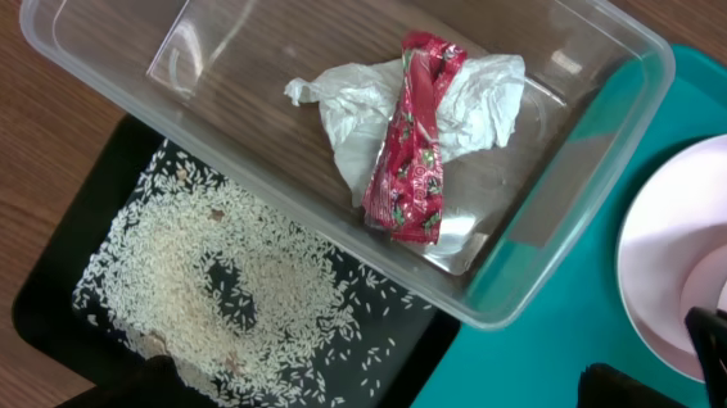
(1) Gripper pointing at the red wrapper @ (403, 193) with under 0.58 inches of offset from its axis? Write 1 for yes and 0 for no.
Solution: 0
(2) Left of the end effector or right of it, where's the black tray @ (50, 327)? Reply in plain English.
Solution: The answer is left.
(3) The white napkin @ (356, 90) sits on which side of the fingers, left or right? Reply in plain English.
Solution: Should be left.
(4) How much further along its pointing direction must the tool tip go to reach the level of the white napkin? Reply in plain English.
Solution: 8 inches along the approach axis.
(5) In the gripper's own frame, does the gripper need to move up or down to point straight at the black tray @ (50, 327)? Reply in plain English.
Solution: Move the gripper down.
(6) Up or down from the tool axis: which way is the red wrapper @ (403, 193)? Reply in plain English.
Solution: Shift down.
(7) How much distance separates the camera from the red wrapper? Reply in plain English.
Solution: That's 11 inches.
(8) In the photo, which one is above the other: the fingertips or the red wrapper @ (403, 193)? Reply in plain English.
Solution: The red wrapper @ (403, 193) appears above the fingertips in the photo.
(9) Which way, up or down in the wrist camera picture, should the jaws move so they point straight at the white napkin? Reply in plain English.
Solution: Move up in the image.
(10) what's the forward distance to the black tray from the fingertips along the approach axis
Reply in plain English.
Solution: It's 7 inches.
